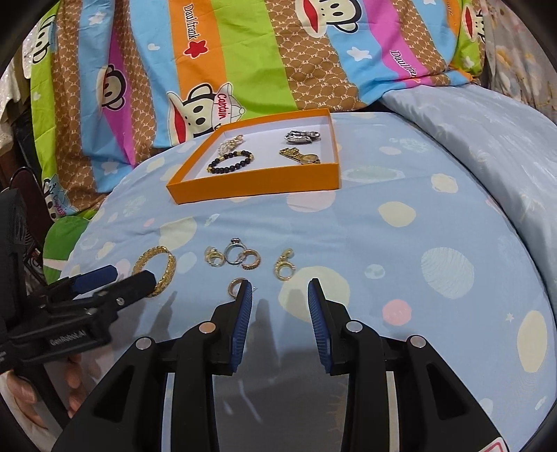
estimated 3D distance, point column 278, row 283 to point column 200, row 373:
10.5 centimeters
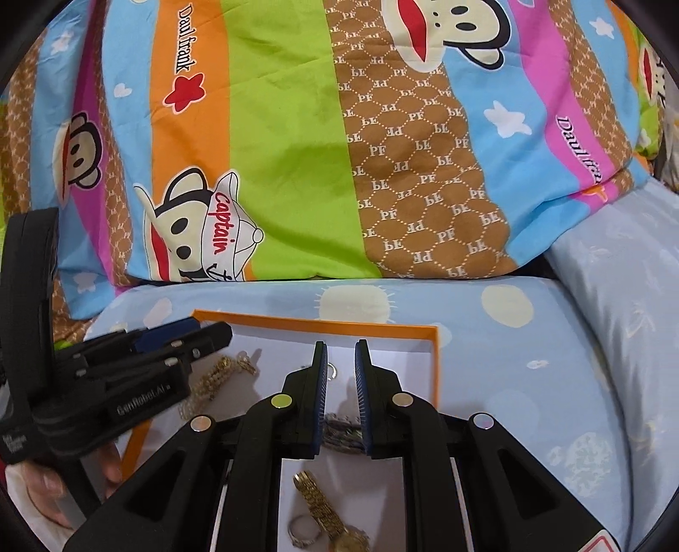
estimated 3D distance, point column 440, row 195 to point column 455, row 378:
17.2 centimeters
